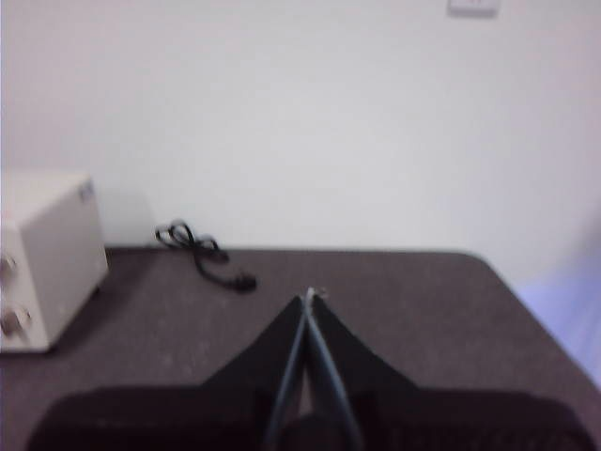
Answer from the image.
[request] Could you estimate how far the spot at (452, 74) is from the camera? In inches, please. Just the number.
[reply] 29.3
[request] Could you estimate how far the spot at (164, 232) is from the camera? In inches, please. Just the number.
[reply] 32.8
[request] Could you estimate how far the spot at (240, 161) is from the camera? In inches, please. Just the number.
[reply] 31.5
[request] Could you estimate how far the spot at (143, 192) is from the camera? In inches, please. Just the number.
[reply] 32.2
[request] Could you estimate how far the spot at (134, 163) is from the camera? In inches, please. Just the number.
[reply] 31.2
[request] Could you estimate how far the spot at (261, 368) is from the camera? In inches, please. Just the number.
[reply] 3.3
